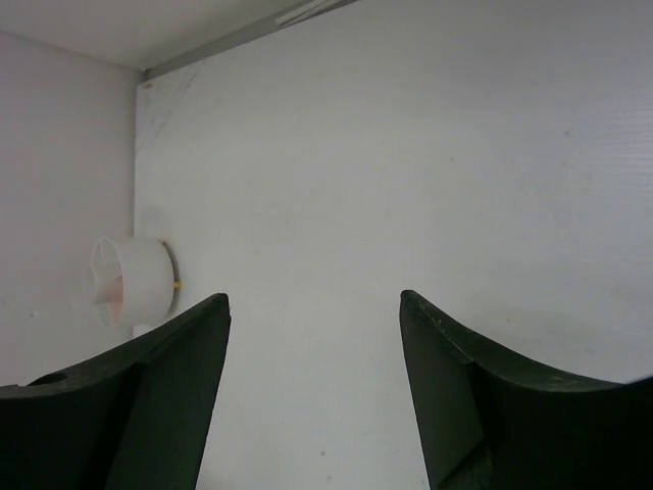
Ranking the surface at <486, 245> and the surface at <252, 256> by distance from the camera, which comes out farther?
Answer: the surface at <252, 256>
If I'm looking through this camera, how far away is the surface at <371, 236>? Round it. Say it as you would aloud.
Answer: forty centimetres
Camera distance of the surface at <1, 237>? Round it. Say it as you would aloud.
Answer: sixty-five centimetres
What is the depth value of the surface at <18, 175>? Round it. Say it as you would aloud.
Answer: sixty-five centimetres
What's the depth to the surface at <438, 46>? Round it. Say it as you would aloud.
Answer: thirty-five centimetres
